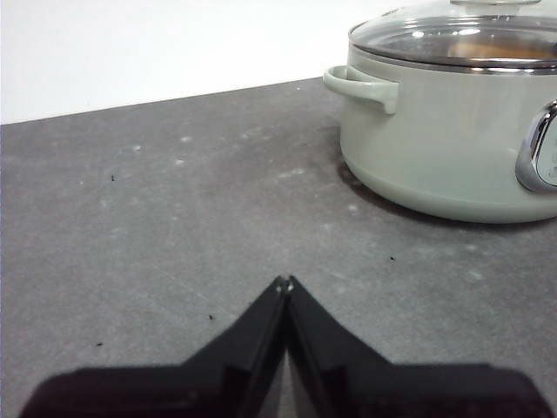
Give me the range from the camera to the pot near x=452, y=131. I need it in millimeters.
288
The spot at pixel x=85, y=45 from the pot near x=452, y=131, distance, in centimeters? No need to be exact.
59
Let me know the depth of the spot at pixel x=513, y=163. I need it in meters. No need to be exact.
0.29
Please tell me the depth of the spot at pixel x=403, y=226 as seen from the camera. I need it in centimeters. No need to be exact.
35
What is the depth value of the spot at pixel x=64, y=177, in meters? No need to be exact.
0.46
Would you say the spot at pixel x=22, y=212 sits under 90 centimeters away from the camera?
yes
